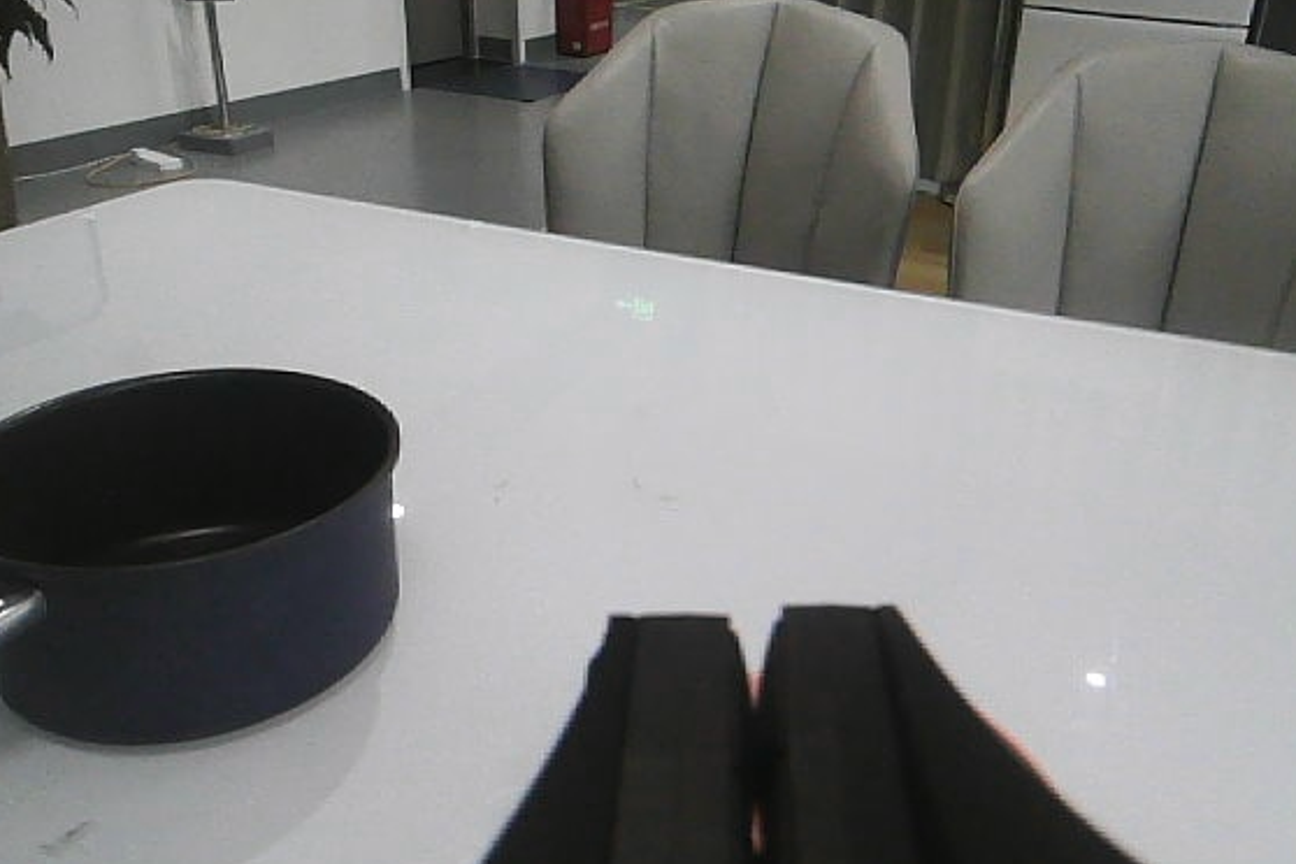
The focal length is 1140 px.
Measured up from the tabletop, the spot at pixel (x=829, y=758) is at 10.0 in.
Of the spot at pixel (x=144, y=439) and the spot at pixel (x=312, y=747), the spot at pixel (x=312, y=747) is lower.
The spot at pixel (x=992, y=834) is 10.3 in above the tabletop.
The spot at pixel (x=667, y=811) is 10.1 in above the tabletop.
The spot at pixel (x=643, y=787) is 10.1 in above the tabletop.
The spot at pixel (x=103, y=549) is 0.7 in above the tabletop.
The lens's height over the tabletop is 12.5 in.
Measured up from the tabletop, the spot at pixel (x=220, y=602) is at 2.6 in.
